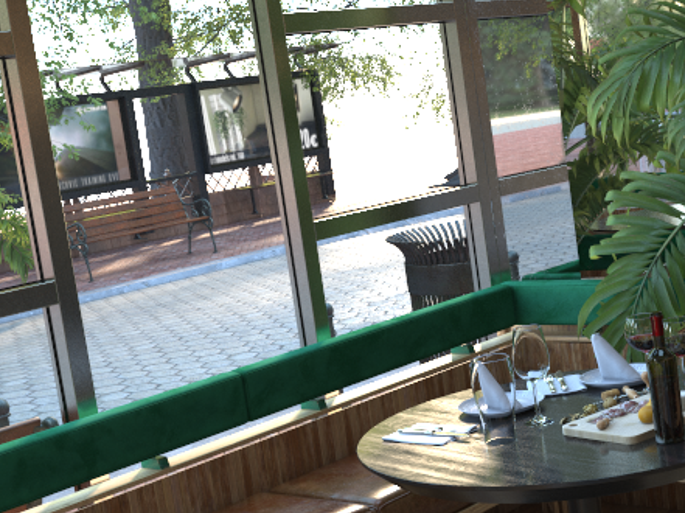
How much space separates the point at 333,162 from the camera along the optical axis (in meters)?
4.84

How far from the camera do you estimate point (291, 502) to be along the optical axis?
4.08 metres

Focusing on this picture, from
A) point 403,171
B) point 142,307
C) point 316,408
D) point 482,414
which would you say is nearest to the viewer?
point 482,414

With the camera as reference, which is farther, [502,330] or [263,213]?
[502,330]

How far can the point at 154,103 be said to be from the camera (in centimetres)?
430

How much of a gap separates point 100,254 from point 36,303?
0.30m

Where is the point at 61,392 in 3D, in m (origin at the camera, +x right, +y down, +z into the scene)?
(-0.80, 0.39, 4.03)

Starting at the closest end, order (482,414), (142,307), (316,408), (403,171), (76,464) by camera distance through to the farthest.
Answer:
(482,414) → (76,464) → (142,307) → (316,408) → (403,171)

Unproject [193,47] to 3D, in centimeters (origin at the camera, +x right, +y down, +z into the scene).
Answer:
(-47, -66, 441)

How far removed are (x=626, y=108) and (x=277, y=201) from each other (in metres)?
1.29

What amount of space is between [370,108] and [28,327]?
1.60 meters

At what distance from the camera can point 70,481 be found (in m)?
3.80

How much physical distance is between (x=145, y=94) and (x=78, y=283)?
63 cm

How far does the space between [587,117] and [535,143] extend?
28cm

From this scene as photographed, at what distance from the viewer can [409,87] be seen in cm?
514

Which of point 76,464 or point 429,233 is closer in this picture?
point 76,464

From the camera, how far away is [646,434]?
10.2ft

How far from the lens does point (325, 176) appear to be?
481 cm

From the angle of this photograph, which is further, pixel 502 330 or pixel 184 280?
pixel 502 330

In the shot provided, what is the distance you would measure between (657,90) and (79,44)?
1996 millimetres

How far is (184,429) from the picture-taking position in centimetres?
408

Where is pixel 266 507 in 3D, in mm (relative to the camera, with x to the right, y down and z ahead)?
(-221, 737, 4069)

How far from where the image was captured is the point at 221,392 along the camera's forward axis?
13.7ft
